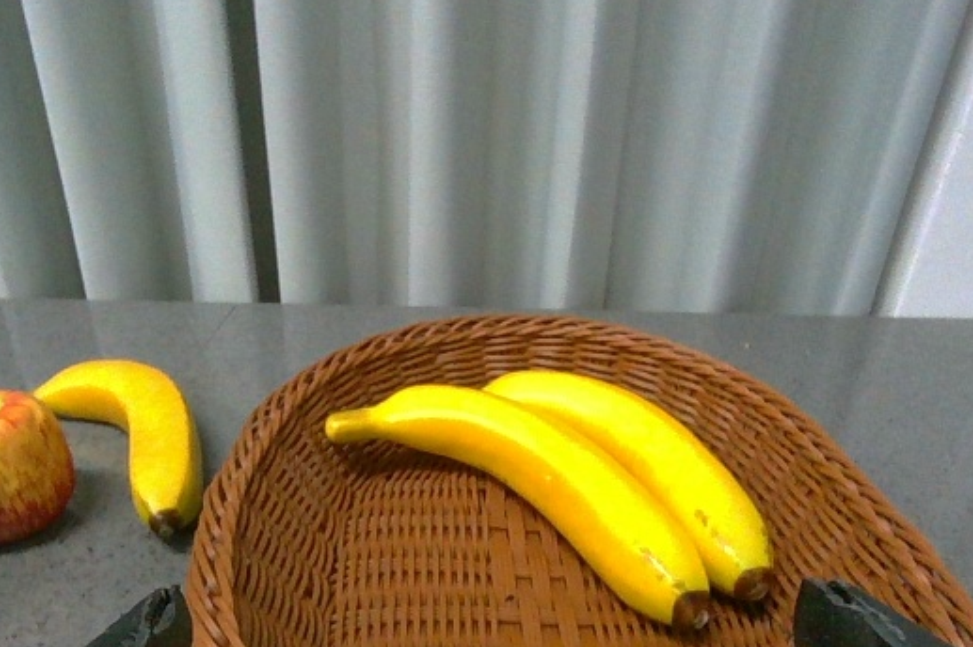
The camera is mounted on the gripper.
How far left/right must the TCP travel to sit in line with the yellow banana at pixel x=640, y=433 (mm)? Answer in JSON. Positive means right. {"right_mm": 101}
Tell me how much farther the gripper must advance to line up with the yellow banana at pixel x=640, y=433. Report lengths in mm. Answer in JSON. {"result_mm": 234}
